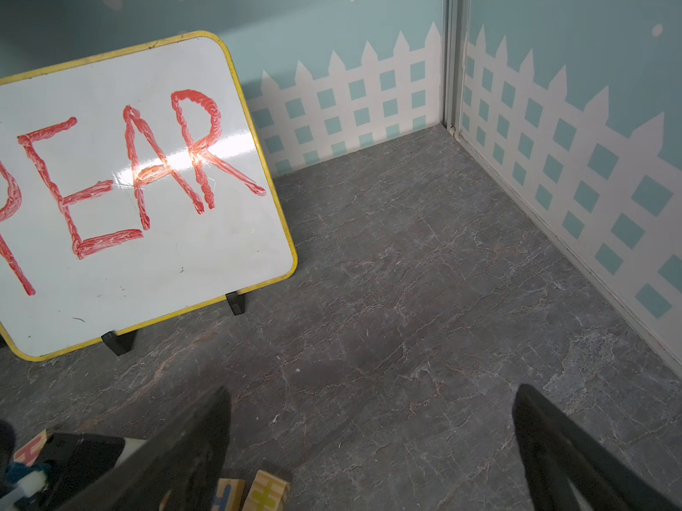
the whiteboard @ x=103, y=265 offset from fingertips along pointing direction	0.24 metres.
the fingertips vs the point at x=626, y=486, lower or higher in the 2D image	Higher.
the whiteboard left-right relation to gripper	Left.
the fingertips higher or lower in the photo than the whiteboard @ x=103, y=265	Lower.
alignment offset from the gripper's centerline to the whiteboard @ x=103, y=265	Left 0.33 metres and down 0.09 metres.
